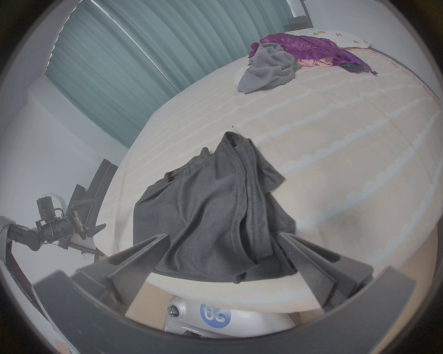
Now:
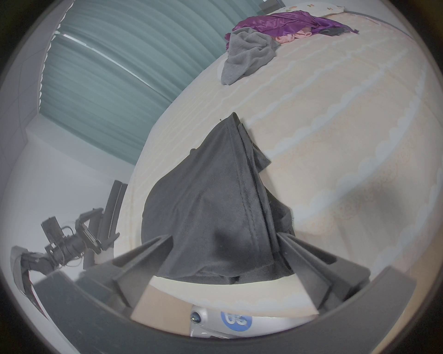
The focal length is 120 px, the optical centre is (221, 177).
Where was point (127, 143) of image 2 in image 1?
[124, 123]
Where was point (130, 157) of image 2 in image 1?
[125, 139]
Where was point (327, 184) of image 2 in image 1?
[319, 206]
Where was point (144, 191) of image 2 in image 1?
[138, 178]
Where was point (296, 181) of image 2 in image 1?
[295, 199]
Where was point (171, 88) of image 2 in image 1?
[181, 78]
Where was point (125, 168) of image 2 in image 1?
[118, 149]
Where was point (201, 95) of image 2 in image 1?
[213, 95]
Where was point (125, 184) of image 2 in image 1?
[114, 166]
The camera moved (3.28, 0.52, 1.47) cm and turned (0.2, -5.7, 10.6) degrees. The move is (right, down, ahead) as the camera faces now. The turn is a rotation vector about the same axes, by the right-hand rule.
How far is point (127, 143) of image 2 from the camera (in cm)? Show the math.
Match in image 1: (124, 123)
Lens distortion: too large to triangulate
Depth by eye: about 176.3 cm
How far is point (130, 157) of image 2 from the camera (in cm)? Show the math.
Match in image 1: (125, 139)
Lens distortion: too large to triangulate
Depth by eye: about 206.5 cm
